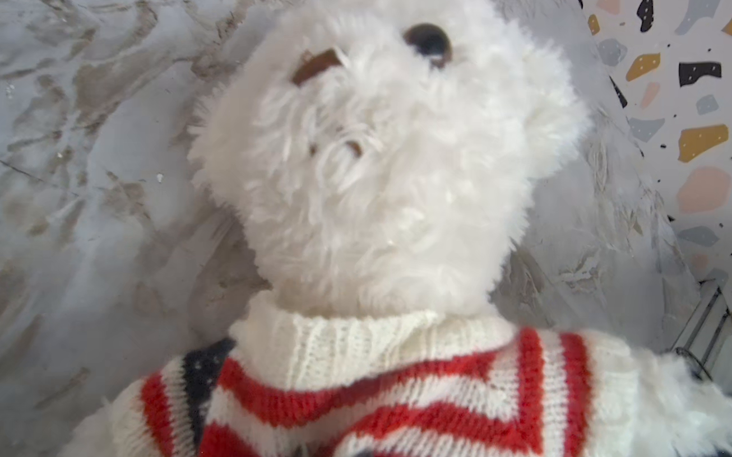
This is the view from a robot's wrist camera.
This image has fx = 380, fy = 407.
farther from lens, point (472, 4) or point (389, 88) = Point (472, 4).
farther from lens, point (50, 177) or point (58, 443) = Point (50, 177).
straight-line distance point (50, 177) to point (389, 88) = 13 cm.
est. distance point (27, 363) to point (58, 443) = 3 cm.
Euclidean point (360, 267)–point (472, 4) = 9 cm.
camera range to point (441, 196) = 11 cm.
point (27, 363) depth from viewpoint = 12 cm.
